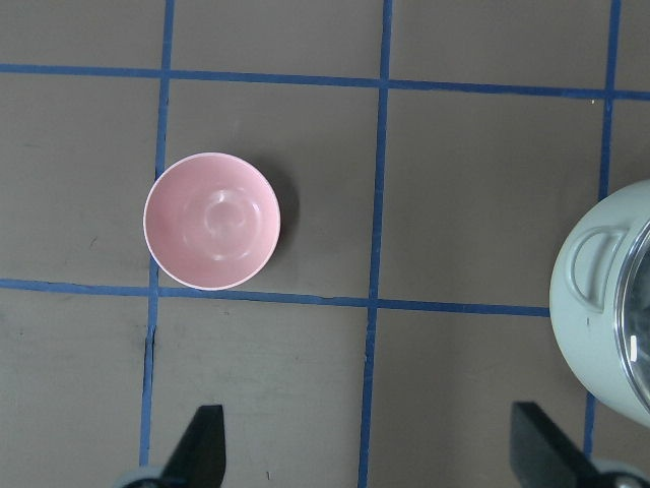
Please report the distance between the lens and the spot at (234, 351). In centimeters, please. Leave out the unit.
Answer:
51.6
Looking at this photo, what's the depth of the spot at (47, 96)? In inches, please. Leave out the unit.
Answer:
20.6
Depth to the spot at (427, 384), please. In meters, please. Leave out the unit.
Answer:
0.511
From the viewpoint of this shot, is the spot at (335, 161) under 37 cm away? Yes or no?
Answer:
No.
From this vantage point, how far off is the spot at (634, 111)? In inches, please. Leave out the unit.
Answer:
19.9
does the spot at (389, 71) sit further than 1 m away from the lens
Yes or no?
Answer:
No.
